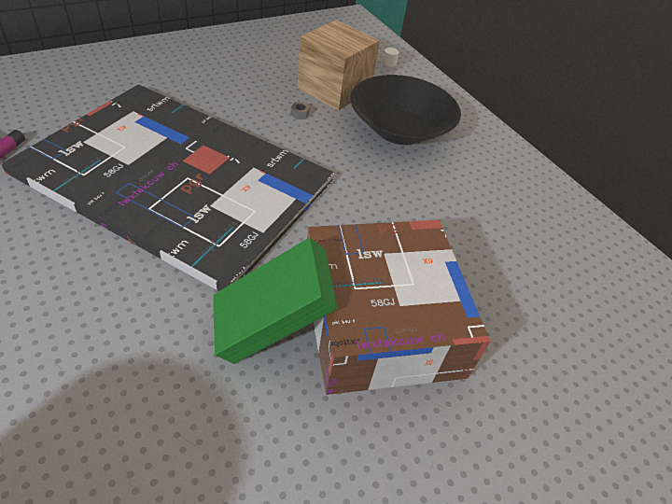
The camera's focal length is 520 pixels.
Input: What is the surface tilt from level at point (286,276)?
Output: 40 degrees
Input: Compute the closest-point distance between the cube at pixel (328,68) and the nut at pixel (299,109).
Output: 25 mm
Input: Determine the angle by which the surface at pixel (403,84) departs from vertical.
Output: 44 degrees
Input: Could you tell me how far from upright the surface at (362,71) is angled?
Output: 0 degrees
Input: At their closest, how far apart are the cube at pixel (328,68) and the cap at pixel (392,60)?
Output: 54 mm
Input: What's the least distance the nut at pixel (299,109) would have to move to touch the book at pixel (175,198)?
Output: 55 mm
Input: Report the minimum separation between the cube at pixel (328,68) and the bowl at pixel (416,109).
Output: 8 mm
